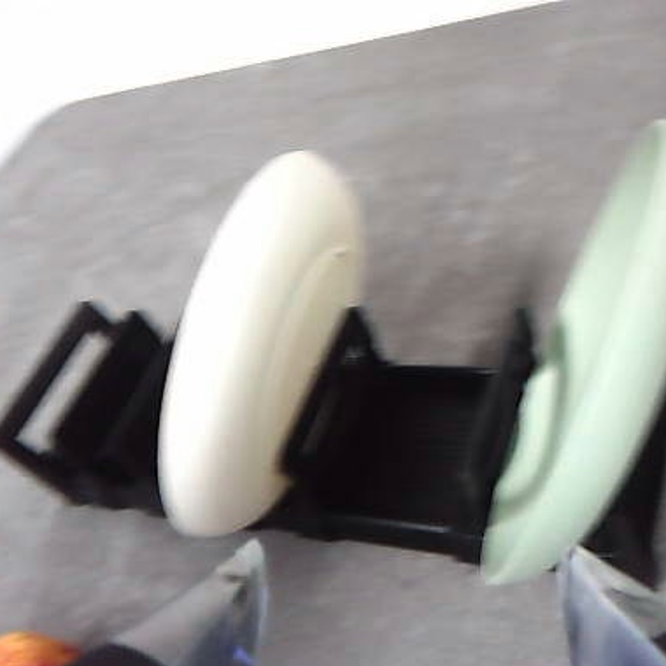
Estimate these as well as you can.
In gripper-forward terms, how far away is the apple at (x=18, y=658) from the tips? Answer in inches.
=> 9.5in
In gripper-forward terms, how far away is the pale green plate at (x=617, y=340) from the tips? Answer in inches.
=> 4.7in
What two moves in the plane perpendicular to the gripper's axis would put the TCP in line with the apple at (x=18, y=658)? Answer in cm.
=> 21.6cm left, then 20.7cm down
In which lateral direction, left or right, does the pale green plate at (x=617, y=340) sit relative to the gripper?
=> right
